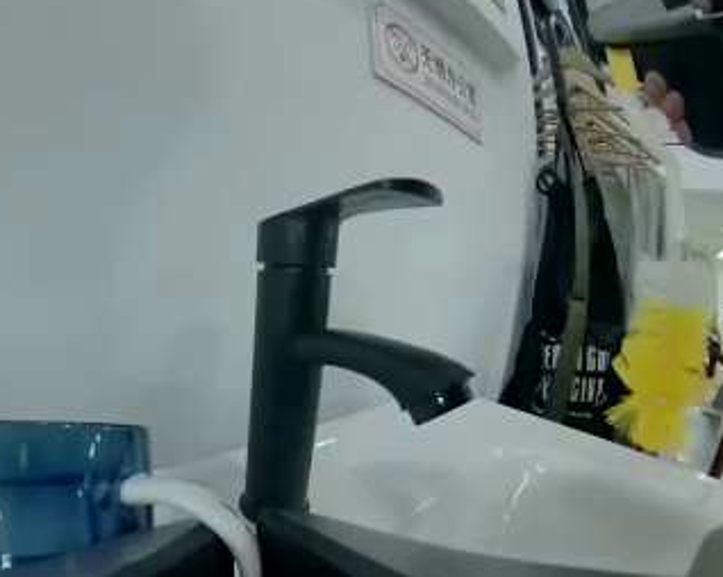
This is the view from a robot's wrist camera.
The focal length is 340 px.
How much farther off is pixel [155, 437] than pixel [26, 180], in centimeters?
6.9
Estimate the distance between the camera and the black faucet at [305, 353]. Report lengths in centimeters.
17.1
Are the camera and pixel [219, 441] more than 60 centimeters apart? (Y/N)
N
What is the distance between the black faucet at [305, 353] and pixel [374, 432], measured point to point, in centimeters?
20.0
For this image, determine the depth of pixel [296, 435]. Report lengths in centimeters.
17.7
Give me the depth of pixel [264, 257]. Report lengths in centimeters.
17.7
